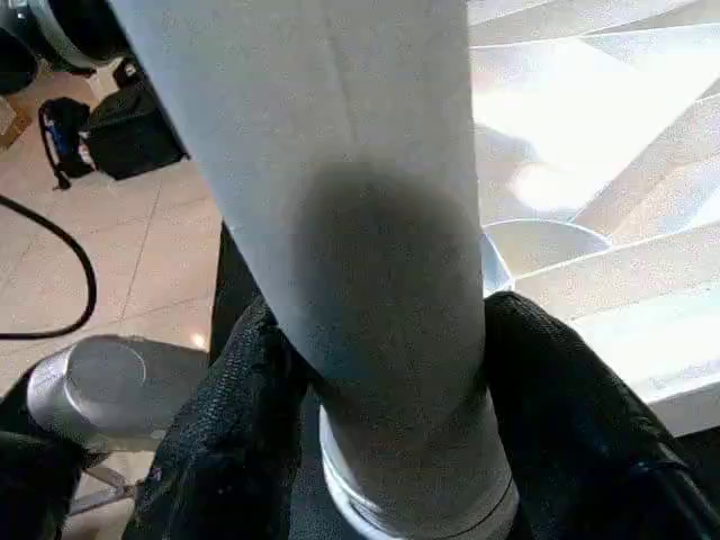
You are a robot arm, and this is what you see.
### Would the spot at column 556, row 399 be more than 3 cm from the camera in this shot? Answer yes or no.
Yes.

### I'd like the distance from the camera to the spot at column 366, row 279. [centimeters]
Depth: 6.8 cm.

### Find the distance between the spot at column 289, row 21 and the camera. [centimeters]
4.9 cm.

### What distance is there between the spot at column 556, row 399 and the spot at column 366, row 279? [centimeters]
approx 3.7 cm

